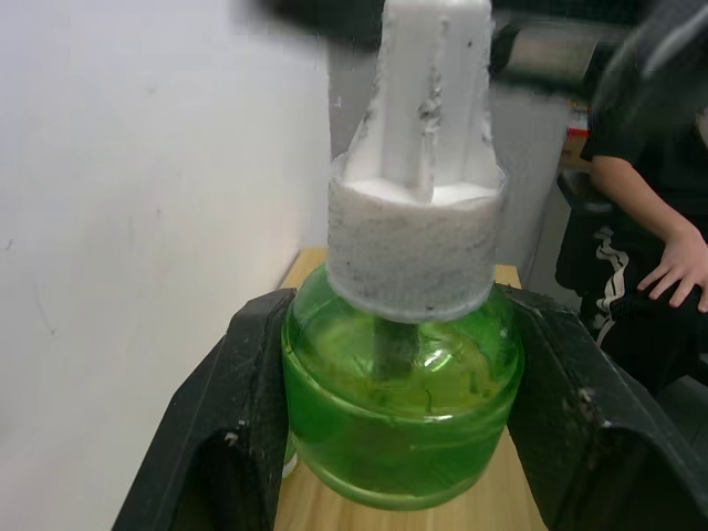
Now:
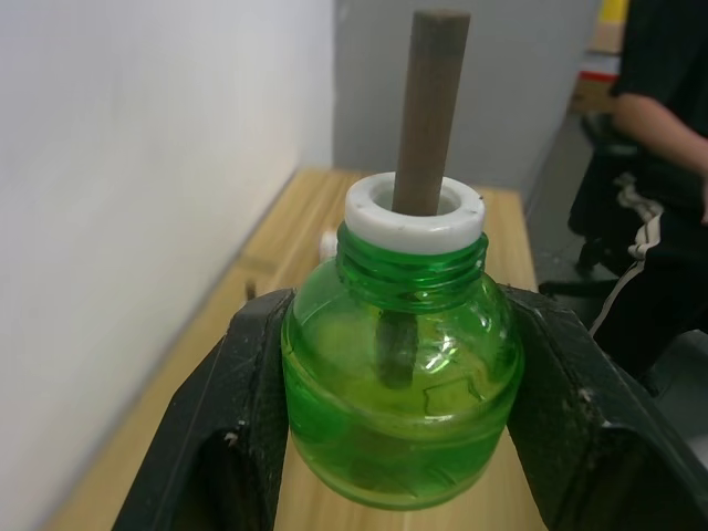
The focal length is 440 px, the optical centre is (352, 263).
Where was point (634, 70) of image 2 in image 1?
[605, 132]
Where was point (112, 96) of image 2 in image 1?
[118, 216]
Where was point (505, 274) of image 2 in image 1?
hidden
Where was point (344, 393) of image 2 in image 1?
moved
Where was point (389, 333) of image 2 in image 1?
moved
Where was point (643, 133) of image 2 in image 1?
[617, 191]
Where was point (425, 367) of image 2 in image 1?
moved
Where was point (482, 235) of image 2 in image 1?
moved
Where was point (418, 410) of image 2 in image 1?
moved
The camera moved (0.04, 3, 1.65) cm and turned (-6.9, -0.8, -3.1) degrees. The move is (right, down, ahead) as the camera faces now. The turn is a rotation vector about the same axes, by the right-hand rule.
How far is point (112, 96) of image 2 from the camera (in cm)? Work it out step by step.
In image 1: (118, 216)
Lens distortion: small
Without the rotation = (118, 216) rotated by (6.9, 0.8, 3.1) degrees = (125, 149)
Parallax in y = 149 - 96 = 53 px
Pixels from centre = 149 - 263 = -114 px
Depth = (focal length · move down - pixels from centre · move ahead) / parallax = (440 · 3 - (-114) · 1.65) / 53 = (1320 - (-188.1)) / 53 = 1508.1 / 53 = 28.5 cm
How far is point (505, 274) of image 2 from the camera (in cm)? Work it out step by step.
In image 1: hidden, so can't triangulate
Depth ≈ 42.4 cm
